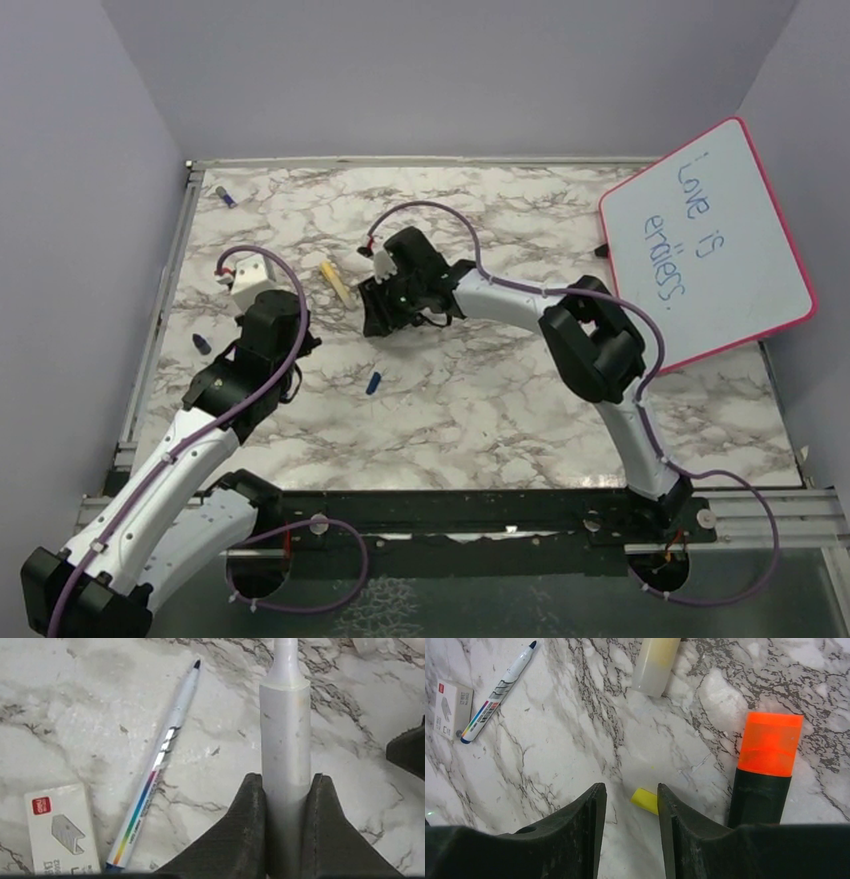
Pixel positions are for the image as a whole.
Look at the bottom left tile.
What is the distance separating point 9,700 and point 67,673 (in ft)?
0.11

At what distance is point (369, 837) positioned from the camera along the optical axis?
12.35 inches

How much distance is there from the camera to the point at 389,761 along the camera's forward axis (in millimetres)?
295

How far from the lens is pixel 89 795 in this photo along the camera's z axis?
305 mm

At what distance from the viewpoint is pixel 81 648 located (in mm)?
311

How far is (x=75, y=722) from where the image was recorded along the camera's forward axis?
30.8 centimetres

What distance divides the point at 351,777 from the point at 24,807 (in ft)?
0.63

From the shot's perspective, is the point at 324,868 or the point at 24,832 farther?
the point at 24,832

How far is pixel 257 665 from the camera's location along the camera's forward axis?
318mm

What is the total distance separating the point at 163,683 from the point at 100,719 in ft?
0.14

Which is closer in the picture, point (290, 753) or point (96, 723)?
point (290, 753)

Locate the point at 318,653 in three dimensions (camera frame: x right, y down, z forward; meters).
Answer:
(0.071, -0.070, 0.322)

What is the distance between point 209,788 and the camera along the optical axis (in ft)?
1.01

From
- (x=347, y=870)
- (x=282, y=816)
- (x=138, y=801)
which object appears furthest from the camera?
(x=138, y=801)

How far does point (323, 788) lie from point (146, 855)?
0.644ft

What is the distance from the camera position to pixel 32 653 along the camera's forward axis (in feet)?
1.01

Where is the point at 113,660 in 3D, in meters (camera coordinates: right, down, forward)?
(-0.057, -0.059, 0.312)
